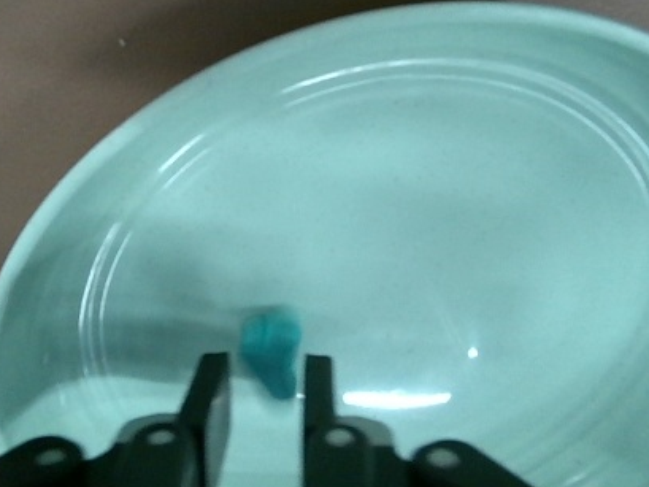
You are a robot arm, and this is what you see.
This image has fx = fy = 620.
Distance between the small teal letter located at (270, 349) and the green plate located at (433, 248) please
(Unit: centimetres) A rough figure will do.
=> Close to 5 centimetres.
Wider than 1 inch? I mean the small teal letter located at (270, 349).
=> No
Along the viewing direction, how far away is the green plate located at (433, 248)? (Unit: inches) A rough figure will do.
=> Depth: 6 inches.
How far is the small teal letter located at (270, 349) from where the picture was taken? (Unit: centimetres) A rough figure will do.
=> Maybe 15 centimetres.
